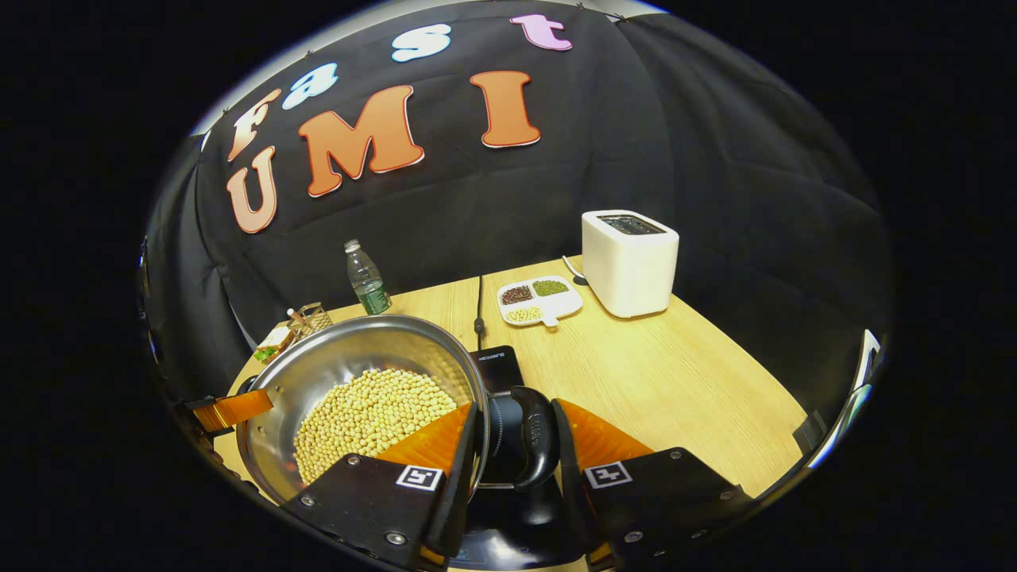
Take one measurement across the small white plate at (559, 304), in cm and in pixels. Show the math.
Physical size: about 16.1 cm
Opposite edges: (499, 311), (579, 295)
Apparent size = sqrt((579 - 499)^2 + (311 - 295)^2) = 82 px
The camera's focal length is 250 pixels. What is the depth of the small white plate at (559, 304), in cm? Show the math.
Distance = focal length * physical size / apparent size = 250 * 16.1 / 82 = 49.1 cm
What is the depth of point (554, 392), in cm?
30.9
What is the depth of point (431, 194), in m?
0.62
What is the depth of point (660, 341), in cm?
34.9
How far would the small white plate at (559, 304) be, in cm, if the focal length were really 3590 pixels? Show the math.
Distance = focal length * physical size / apparent size = 3590 * 16.1 / 82 = 704.9 cm
